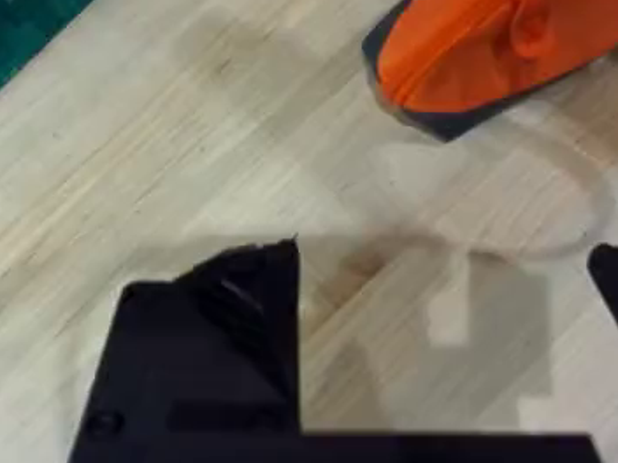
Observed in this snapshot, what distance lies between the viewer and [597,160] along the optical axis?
364 millimetres

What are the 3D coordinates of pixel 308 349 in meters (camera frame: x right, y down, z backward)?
(0.000, 0.064, -0.348)

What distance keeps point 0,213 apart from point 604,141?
1.124 ft

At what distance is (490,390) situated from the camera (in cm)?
34.8

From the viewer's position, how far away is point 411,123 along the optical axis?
0.364 metres

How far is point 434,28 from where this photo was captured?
0.982 feet

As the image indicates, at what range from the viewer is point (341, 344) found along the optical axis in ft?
1.146

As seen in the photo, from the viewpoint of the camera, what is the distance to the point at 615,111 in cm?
36.8

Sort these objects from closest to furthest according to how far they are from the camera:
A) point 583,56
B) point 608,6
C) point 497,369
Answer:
point 608,6
point 583,56
point 497,369

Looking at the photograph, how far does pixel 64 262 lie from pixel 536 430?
0.889 feet

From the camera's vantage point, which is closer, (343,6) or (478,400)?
(478,400)

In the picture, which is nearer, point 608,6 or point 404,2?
point 608,6

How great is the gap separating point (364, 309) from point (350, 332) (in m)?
0.015

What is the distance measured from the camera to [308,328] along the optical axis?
0.349 metres

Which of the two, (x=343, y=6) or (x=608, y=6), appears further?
(x=343, y=6)

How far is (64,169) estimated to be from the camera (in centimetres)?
35.6

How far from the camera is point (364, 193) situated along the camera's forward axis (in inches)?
14.13

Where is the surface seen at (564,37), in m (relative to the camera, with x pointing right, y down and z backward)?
(0.124, -0.094, -0.308)

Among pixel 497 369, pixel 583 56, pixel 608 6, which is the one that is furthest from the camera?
pixel 497 369

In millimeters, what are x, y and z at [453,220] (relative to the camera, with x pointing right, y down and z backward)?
(81, -7, -358)

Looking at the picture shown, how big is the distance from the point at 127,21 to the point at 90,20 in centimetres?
2.1

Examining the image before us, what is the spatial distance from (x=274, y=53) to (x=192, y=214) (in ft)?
0.344

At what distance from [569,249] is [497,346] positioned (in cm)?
6.8
